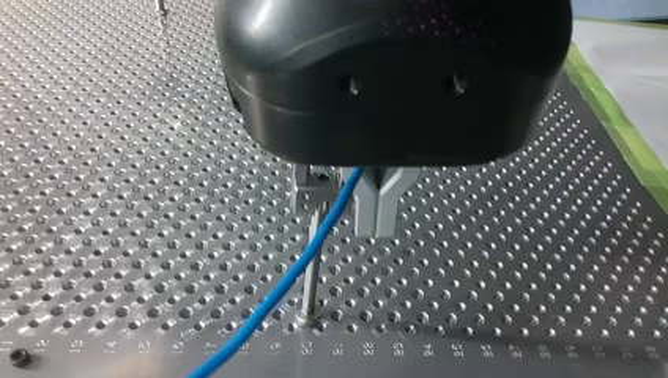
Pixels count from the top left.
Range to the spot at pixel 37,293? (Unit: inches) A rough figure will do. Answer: Approximately 12 inches.
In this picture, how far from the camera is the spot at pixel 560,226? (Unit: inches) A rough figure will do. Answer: Approximately 16 inches.
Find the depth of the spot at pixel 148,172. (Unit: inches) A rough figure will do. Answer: Approximately 16 inches.
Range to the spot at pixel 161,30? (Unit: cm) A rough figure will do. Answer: Approximately 61 centimetres.
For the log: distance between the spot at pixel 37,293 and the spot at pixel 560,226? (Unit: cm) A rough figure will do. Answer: Approximately 41 centimetres.
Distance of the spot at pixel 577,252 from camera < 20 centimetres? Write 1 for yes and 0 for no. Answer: 0
